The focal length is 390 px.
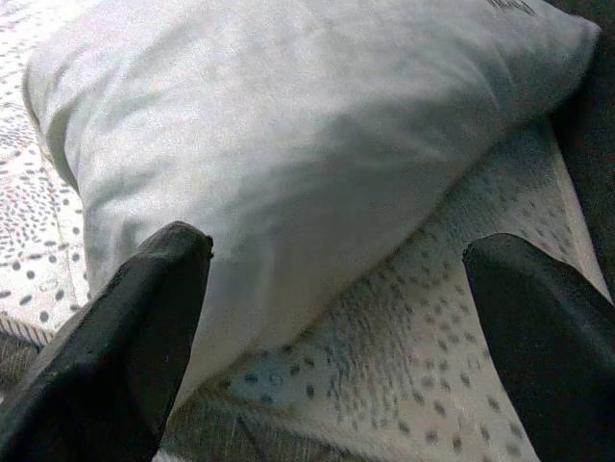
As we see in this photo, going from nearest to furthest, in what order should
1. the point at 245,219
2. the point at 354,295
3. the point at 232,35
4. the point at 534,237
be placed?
1. the point at 245,219
2. the point at 232,35
3. the point at 354,295
4. the point at 534,237

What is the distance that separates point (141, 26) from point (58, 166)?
0.10 meters

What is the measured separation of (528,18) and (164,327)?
1.448ft

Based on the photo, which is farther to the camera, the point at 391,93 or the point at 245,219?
the point at 391,93

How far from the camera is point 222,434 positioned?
237mm

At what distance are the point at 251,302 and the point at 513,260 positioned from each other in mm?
125

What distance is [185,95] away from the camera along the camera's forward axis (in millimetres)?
208

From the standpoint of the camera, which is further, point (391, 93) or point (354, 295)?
point (354, 295)

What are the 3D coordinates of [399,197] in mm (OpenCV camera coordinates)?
(60, -20, 255)

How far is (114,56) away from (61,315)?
6.62 inches

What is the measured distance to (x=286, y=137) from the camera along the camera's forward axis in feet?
0.65

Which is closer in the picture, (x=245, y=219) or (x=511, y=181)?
(x=245, y=219)

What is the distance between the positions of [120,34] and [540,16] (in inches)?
15.25

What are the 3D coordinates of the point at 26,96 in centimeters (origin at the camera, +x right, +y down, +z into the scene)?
(-21.3, -10.0, 29.9)

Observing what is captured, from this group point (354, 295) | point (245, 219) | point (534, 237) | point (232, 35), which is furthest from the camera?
point (534, 237)

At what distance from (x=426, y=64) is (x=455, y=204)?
0.15 meters

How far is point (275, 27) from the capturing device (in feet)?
0.80

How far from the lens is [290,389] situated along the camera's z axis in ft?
0.81

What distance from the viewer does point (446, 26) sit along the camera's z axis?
0.978 ft

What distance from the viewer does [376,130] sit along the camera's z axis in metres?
0.23

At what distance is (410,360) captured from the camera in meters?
0.27

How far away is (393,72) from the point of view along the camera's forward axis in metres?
0.25

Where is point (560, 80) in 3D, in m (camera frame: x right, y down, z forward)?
(0.274, -0.159, 0.424)
